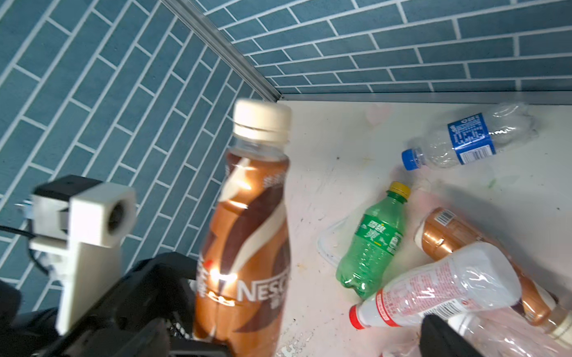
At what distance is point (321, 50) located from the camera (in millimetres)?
541

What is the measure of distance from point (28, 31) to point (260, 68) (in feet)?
1.458

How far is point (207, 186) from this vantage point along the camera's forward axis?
28.80 inches

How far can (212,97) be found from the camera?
69.5 cm

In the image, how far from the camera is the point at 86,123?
0.534 meters

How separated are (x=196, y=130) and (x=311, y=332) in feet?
1.599

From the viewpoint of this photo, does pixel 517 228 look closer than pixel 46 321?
No

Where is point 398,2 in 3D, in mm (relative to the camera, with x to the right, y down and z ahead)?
(154, -225, 372)

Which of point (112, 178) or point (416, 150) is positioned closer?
point (416, 150)

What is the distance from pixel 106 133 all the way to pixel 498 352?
697 millimetres

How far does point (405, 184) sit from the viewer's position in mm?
445

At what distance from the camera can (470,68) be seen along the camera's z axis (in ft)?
1.364

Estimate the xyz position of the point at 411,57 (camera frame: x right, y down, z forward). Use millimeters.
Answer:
(208, -186, 449)

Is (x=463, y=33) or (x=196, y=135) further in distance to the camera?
(x=196, y=135)

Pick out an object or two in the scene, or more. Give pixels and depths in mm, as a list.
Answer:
- corner post (180, 5): 588 mm

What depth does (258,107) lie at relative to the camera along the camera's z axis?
0.146 m

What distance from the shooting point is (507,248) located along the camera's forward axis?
33.4cm

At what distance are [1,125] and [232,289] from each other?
21.49 inches
